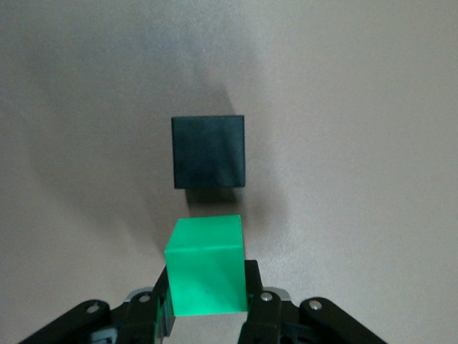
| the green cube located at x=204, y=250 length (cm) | 4.9 |
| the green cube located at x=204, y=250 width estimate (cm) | 3.3 |
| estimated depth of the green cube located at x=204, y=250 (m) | 0.117 |
